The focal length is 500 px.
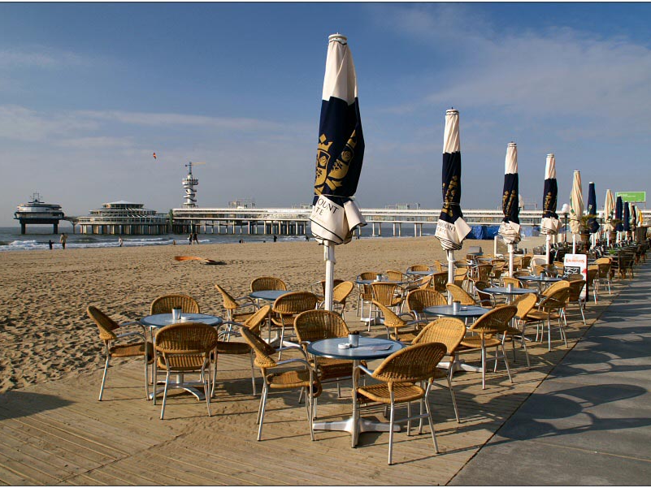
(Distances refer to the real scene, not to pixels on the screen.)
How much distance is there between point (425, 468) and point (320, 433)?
35.2 inches

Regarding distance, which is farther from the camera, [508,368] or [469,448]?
[508,368]

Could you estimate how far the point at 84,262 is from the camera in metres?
21.9

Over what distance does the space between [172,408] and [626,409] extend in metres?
3.83

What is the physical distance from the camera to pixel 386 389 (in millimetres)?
3692

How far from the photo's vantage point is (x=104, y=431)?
3.70 metres

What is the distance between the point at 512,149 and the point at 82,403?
333 inches

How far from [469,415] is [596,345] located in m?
3.40

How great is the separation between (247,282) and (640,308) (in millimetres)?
9482

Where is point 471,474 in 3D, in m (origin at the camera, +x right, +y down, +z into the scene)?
(0.89, 1.41, 3.06)

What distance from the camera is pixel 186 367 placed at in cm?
424

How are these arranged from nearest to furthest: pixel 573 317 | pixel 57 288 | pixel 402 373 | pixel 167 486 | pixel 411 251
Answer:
pixel 167 486, pixel 402 373, pixel 573 317, pixel 57 288, pixel 411 251

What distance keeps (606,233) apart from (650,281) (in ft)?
40.6

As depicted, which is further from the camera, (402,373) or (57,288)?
(57,288)

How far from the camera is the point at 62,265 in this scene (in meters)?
20.5

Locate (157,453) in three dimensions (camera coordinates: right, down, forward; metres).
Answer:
(-1.15, 1.43, 3.35)

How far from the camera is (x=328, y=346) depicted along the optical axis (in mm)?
3905

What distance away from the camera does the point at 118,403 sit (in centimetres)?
432

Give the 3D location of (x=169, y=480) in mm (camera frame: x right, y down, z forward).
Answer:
(-945, 1432, 2976)

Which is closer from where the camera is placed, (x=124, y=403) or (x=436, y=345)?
(x=436, y=345)

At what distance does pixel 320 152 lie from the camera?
478 cm

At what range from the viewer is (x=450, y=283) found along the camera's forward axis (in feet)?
23.5

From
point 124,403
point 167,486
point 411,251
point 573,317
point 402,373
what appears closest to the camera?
point 167,486
